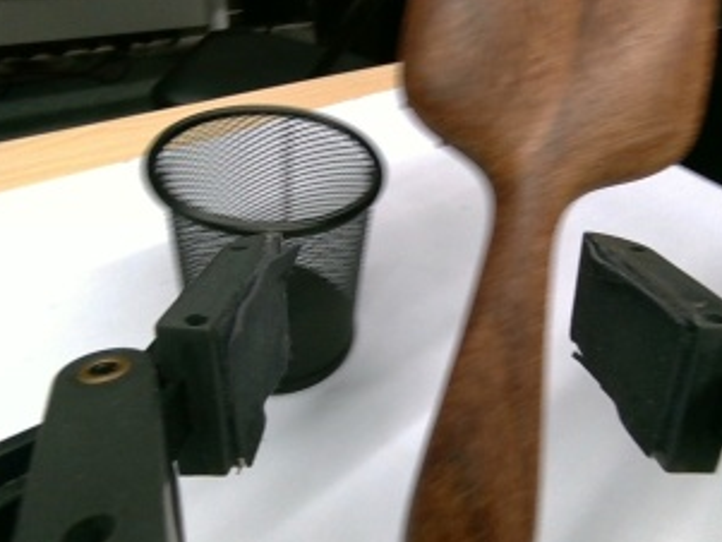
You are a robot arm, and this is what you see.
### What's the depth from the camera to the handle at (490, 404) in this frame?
approximately 114mm

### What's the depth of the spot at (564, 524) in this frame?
approximately 207mm

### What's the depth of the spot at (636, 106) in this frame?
approximately 124mm

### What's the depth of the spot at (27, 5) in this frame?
approximately 1359mm

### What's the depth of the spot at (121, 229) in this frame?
approximately 315mm

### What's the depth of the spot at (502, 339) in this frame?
approximately 118mm

